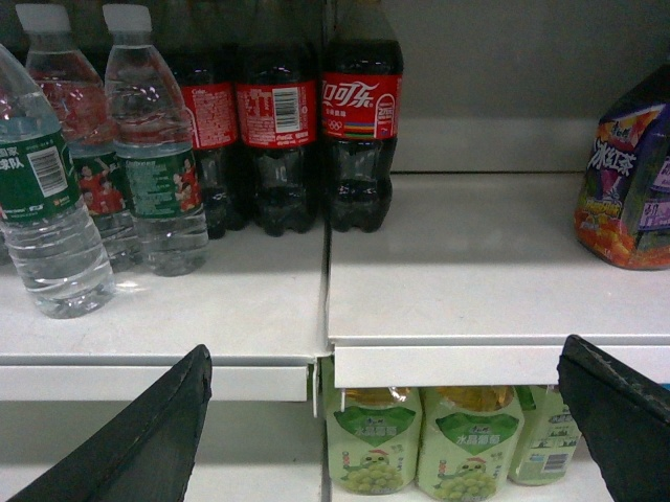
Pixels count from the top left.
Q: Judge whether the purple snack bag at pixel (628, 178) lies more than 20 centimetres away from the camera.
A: yes
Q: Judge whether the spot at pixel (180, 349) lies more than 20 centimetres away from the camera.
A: yes
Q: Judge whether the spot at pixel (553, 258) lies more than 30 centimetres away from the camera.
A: yes
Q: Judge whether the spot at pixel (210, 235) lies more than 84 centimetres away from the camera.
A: no
